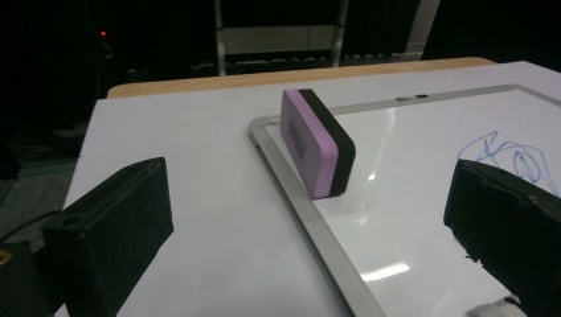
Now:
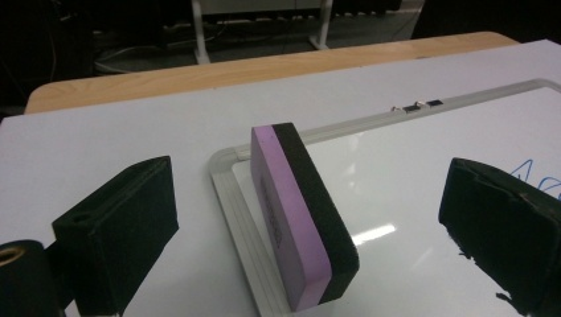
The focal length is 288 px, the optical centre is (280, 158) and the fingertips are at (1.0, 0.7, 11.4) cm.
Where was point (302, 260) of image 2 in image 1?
[320, 146]
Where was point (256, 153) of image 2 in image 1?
[285, 106]
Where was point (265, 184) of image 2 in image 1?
[293, 123]
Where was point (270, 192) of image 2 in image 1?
[298, 125]
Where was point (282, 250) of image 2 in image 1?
[305, 158]
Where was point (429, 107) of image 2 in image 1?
[417, 99]
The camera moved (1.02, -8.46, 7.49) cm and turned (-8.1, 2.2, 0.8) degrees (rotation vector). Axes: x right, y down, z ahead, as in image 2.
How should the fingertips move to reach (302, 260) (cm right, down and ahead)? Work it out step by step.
Same point in image 1: (320, 146)
Lens distortion: small
Corrected for the turn = (320, 146) rotated by (8.1, -2.2, -0.8) degrees = (309, 104)
Parallax in y = 104 - 260 = -156 px
Pixels from centre = 104 - 158 = -54 px
Depth = (focal length * move down - pixels from centre * move ahead) / parallax = (288 * (-8.46) - (-54) * 7.49) / (-156) = (-2436.48 - (-404.46)) / (-156) = -2032.02 / (-156) = 13.0 cm
Right of the camera = (x - centre x) * depth / focal length = (302 - 280) * 13.0 / 288 = 1.0 cm
Down from the camera = (y - centre y) * depth / focal length = (260 - 158) * 13.0 / 288 = 4.6 cm
From the fingertips = (right, down, depth) - fingertips = (1.0, 4.6, 13.0) - (1.0, 0.7, 11.4) = (0.0, 3.9, 1.6) cm
If I closed now, would that point be between the fingertips? no
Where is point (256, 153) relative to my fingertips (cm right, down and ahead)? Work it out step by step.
Same point in image 1: (285, 106)
Lens distortion: small
Corrected for the turn = (285, 106) rotated by (8.1, -2.2, -0.8) degrees = (273, 63)
Parallax in y = 63 - 153 = -90 px
Pixels from centre = 63 - 158 = -95 px
Depth = (focal length * move down - pixels from centre * move ahead) / parallax = (288 * (-8.46) - (-95) * 7.49) / (-90) = (-2436.48 - (-711.55)) / (-90) = -1724.93 / (-90) = 19.2 cm
Right of the camera = (x - centre x) * depth / focal length = (256 - 280) * 19.2 / 288 = -1.6 cm
Down from the camera = (y - centre y) * depth / focal length = (153 - 158) * 19.2 / 288 = -0.3 cm
From the fingertips = (right, down, depth) - fingertips = (-1.6, -0.3, 19.2) - (1.0, 0.7, 11.4) = (-2.6, -1.0, 7.8) cm
If I closed now, would that point be between the fingertips? no
